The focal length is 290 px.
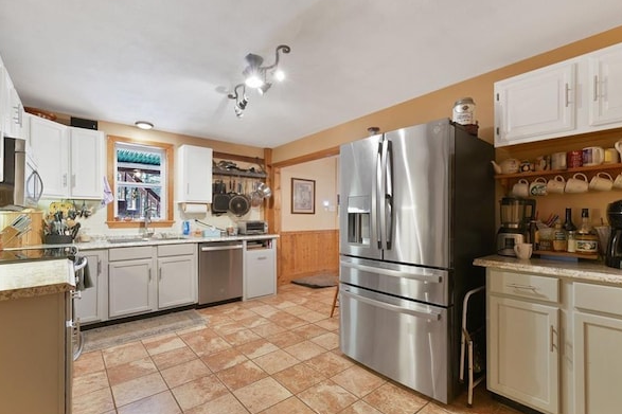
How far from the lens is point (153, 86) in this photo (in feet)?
8.65

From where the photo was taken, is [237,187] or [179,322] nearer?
[179,322]

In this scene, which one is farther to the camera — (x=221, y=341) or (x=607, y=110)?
(x=221, y=341)

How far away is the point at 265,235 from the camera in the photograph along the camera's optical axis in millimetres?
4406

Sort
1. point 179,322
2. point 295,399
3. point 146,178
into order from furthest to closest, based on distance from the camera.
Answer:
point 146,178 → point 179,322 → point 295,399

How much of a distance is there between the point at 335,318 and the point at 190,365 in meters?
1.67

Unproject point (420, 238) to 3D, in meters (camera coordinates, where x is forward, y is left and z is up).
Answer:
(1.94, -0.73, -0.21)

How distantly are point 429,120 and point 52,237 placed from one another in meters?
3.99

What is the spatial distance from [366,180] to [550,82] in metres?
1.30

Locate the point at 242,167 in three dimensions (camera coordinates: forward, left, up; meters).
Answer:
(4.84, 1.14, 0.64)

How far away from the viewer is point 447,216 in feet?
6.01

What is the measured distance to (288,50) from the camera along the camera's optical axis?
199cm

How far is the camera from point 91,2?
162 centimetres

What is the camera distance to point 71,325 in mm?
1351

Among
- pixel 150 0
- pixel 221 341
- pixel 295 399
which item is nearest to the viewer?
pixel 150 0

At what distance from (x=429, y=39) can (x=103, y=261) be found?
143 inches

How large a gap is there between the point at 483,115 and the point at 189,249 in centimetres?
346

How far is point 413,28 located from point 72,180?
3.64 metres

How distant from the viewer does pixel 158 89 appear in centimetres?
270

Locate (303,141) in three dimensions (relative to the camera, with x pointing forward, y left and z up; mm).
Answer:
(4350, 110, 970)

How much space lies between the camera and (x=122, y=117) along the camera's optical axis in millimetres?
3459

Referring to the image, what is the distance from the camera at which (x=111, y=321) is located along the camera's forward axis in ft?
10.5

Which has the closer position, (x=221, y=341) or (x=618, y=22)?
(x=618, y=22)
